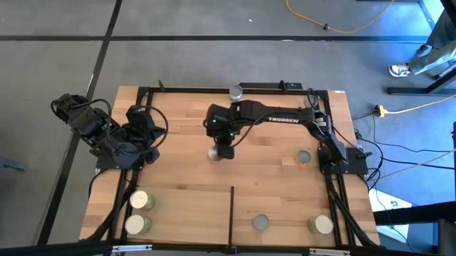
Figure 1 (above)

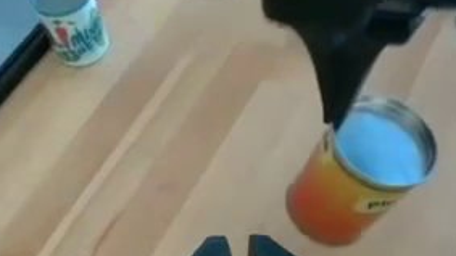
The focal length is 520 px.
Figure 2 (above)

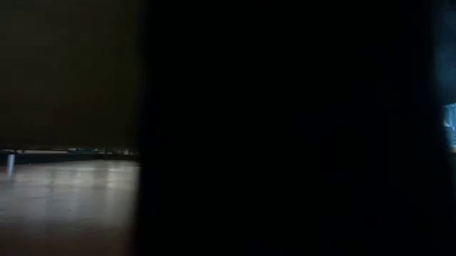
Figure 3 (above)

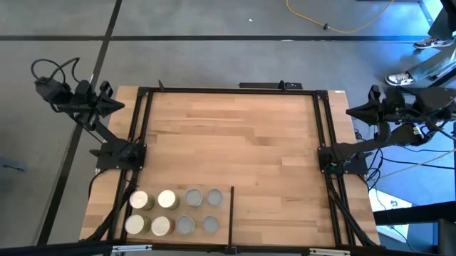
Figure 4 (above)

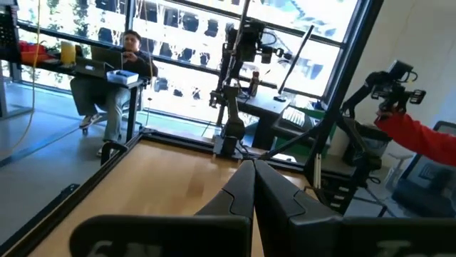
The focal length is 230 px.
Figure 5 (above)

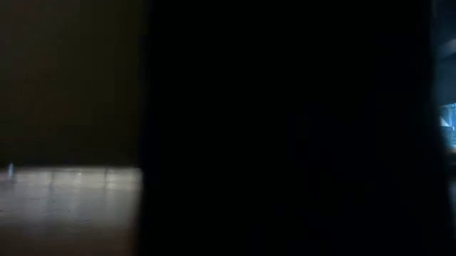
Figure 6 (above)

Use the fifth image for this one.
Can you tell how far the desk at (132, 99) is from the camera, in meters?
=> about 2.329 m
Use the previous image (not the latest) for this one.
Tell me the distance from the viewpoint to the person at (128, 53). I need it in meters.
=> about 2.291 m
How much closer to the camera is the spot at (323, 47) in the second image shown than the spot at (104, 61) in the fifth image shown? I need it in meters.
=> 1.872 m
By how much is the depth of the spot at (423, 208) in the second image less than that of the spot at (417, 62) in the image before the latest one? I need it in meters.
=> 2.257 m
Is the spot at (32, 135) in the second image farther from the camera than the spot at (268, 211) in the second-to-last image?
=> yes
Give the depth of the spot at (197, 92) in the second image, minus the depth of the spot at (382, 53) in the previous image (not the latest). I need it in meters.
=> -2.212 m
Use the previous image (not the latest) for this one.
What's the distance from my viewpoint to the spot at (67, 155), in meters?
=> about 2.095 m
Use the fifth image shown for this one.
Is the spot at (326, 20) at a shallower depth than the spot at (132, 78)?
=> no
